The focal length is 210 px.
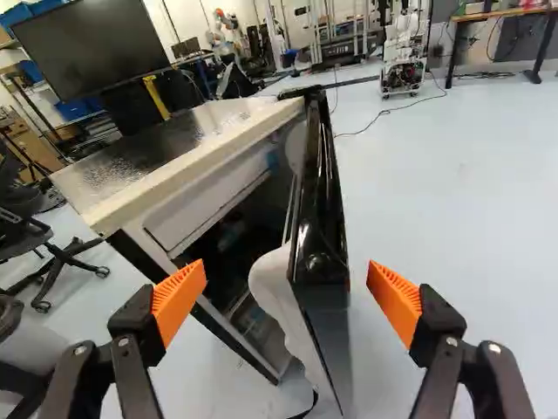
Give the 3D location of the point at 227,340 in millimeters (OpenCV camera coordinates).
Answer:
(-114, 231, 395)

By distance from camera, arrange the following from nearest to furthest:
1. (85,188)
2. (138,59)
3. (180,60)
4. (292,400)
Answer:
(85,188) < (292,400) < (138,59) < (180,60)

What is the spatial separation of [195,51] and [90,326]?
249.68 inches

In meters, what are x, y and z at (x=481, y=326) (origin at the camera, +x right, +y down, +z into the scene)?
(0.690, 0.386, 0.724)

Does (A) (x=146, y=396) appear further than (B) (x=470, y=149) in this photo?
No

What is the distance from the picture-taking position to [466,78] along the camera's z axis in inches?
110.86

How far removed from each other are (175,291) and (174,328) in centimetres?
2.4

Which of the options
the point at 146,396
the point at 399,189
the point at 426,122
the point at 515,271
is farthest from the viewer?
the point at 426,122

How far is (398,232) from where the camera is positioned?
1.114 metres

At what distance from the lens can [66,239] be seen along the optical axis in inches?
69.96

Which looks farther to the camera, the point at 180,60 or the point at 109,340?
the point at 180,60

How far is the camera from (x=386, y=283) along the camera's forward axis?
0.487 ft

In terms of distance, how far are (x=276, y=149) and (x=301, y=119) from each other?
4.11 inches

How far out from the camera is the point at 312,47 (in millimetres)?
5311

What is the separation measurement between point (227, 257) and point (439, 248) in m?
0.984

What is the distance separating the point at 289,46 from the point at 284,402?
10.168m

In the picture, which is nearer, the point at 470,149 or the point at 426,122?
the point at 470,149

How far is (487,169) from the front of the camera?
1.357m

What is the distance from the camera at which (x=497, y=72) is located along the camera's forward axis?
2650 millimetres

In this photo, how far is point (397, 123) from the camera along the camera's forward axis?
7.213 feet

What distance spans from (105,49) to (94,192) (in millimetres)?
3383

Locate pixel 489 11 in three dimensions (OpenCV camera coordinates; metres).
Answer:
(2.339, -2.400, 2.234)

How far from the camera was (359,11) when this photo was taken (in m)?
5.340
